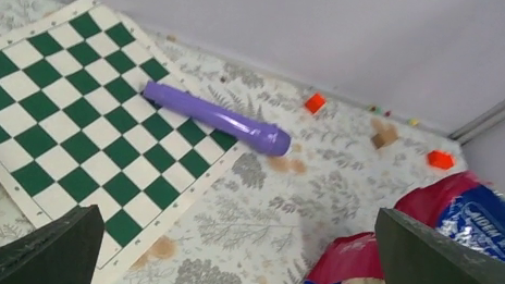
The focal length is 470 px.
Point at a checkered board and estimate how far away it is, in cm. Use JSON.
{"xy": [83, 145], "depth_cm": 59.0}
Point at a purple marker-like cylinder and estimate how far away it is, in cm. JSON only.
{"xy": [266, 138], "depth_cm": 70.7}
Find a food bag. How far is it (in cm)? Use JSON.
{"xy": [457, 205], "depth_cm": 36.8}
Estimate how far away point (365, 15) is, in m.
0.769
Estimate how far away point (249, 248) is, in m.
0.640
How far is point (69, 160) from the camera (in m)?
0.571
